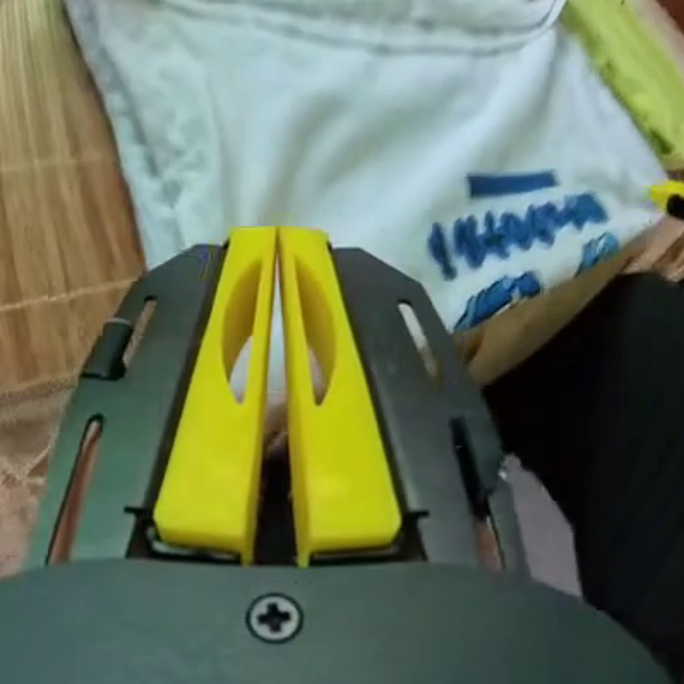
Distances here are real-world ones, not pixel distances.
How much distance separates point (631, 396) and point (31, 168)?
561mm

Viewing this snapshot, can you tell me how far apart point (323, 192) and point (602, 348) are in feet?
1.229

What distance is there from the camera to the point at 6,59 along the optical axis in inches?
8.33

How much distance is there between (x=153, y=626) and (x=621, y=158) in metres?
0.668

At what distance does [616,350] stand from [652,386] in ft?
0.183

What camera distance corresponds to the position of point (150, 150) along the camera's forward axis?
0.237 metres

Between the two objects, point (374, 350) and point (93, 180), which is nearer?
point (374, 350)

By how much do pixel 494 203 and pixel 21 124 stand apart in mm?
353

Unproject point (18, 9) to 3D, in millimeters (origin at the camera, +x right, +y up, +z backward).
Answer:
(-214, 214, -221)

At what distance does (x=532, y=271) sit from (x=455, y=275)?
0.083 metres

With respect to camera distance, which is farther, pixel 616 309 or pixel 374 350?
pixel 616 309

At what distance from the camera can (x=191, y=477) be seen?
7.0cm

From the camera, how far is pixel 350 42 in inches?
14.12

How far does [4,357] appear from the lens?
18.4 centimetres

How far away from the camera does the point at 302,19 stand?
1.108 ft

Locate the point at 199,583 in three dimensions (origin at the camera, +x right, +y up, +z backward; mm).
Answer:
(-16, -30, -54)

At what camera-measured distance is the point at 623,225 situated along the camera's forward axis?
490 millimetres

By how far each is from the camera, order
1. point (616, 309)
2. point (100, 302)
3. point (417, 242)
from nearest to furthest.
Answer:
1. point (100, 302)
2. point (417, 242)
3. point (616, 309)

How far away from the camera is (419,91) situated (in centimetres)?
38.3

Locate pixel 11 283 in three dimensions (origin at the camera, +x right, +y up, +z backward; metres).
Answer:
(-0.155, 0.022, -0.193)

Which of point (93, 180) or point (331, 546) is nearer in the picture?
point (331, 546)

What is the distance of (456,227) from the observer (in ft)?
1.153

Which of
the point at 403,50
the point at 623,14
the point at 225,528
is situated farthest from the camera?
the point at 623,14
